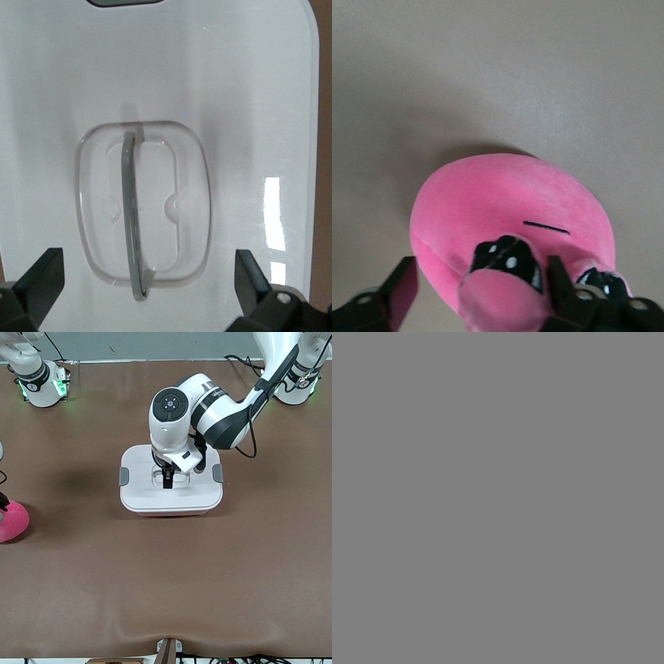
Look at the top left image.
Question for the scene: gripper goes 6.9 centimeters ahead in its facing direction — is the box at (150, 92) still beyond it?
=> no
